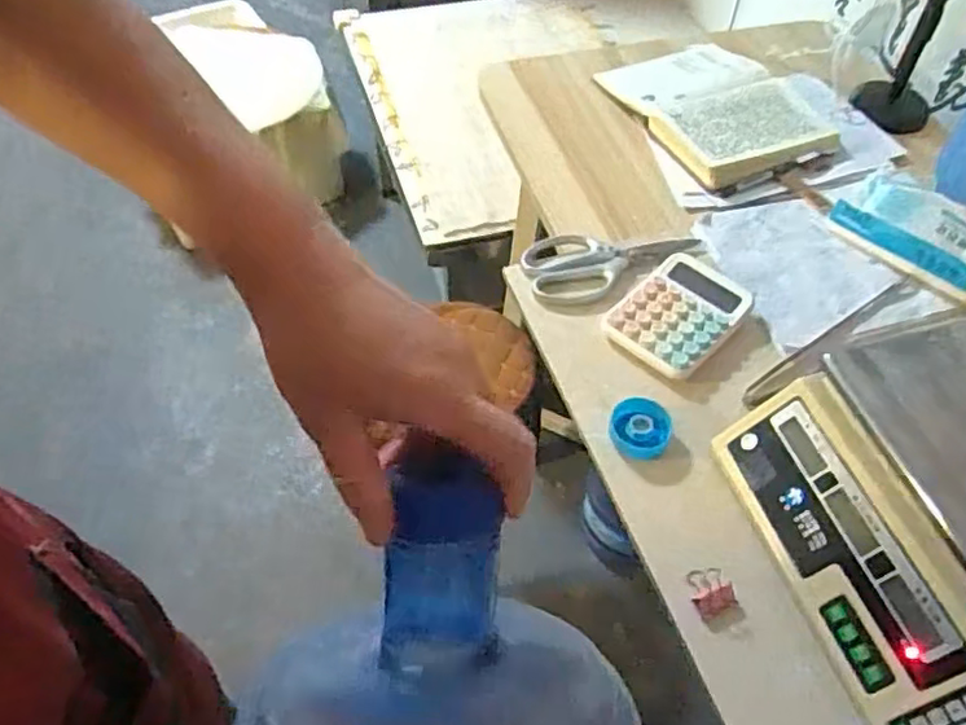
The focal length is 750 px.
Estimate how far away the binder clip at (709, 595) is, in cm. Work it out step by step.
Edges: (695, 570), (720, 622)
True span: about 4.6 cm
Span in the image = sqrt((720 - 695)^2 + (622 - 570)^2) = 58 px
Distance from the camera = focal length * true span / span in the image = 750 * 4.6 / 58 = 59.5 cm
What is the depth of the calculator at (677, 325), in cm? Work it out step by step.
Edges: (634, 360), (722, 274)
True span: about 12.8 cm
Span in the image = sqrt((722 - 634)^2 + (360 - 274)^2) = 123 px
Distance from the camera = focal length * true span / span in the image = 750 * 12.8 / 123 = 78.0 cm
